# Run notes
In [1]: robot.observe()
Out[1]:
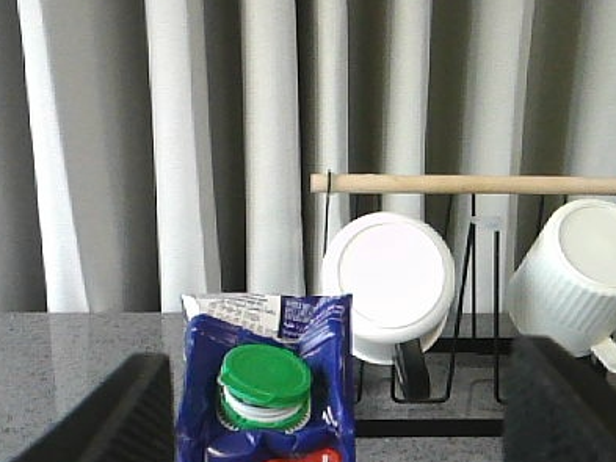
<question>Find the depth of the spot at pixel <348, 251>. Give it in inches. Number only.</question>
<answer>19.2</answer>
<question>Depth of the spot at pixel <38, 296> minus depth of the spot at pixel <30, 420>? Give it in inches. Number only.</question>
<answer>8.2</answer>
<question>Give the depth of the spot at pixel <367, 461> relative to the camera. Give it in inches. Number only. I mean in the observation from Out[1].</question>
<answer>20.6</answer>
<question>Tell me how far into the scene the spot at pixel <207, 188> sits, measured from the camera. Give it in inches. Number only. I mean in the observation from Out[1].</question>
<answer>27.5</answer>
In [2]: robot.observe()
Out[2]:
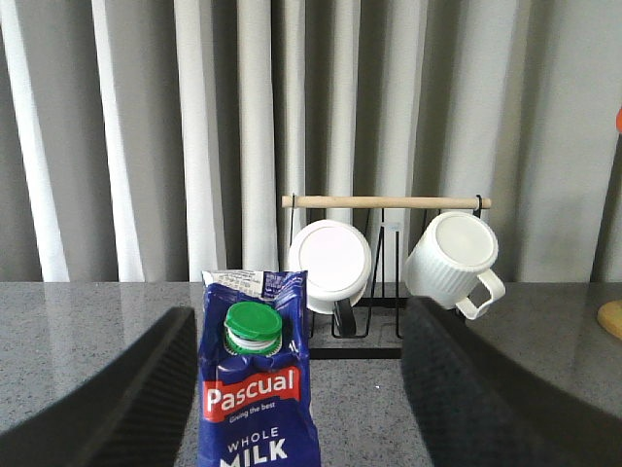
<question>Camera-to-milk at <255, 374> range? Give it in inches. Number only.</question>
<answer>9.6</answer>
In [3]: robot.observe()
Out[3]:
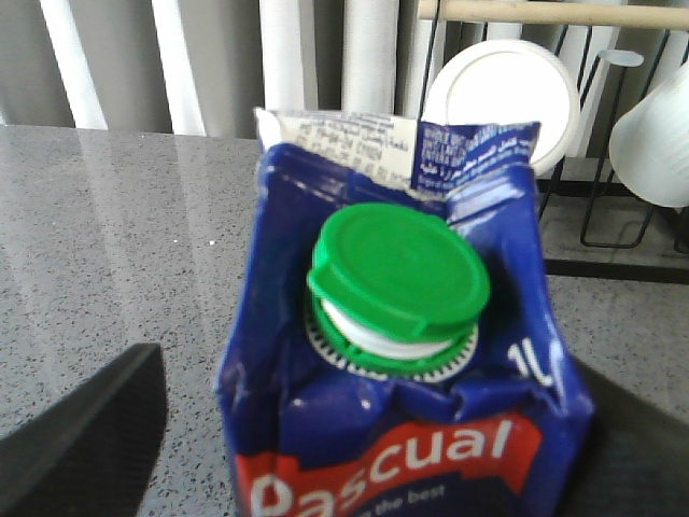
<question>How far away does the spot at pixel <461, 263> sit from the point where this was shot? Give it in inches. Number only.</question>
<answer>3.6</answer>
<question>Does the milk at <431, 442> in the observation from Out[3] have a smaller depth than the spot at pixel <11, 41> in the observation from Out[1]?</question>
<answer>Yes</answer>
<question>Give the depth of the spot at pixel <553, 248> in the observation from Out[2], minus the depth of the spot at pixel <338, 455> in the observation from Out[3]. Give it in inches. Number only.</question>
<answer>25.8</answer>
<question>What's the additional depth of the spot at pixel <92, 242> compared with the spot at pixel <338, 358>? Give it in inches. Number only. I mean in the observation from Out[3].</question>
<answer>12.8</answer>
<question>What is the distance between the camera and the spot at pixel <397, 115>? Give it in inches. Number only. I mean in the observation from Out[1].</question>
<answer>26.3</answer>
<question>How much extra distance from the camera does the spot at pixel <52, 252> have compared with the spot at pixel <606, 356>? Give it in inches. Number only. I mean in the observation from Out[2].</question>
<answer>5.1</answer>
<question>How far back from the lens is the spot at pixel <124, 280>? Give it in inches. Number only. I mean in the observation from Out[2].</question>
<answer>28.6</answer>
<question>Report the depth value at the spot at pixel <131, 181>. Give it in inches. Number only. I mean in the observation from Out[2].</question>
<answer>26.4</answer>
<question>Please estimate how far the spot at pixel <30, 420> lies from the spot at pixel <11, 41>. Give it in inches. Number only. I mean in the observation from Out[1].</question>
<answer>13.4</answer>
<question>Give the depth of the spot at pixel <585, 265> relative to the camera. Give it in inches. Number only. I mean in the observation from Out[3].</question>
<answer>15.2</answer>
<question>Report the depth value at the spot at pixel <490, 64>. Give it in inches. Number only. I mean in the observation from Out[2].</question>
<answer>25.1</answer>
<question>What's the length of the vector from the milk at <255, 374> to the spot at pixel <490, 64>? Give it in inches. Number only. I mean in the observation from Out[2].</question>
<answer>21.7</answer>
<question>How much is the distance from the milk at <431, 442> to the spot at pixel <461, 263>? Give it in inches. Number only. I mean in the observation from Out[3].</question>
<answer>1.2</answer>
